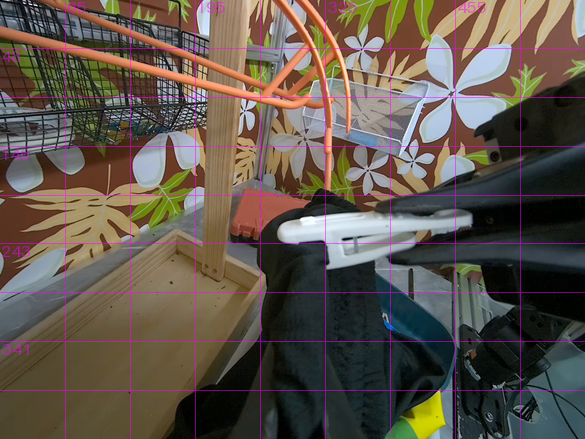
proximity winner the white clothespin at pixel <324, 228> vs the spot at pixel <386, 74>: the white clothespin at pixel <324, 228>
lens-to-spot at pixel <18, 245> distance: 415 millimeters
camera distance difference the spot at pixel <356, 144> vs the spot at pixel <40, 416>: 440 millimeters
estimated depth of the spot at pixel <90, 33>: 356 millimeters
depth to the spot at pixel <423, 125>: 640 millimeters
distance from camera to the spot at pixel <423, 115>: 629 millimeters
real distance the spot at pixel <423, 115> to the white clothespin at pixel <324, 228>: 667 millimeters
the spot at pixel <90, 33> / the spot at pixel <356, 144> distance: 630 millimeters
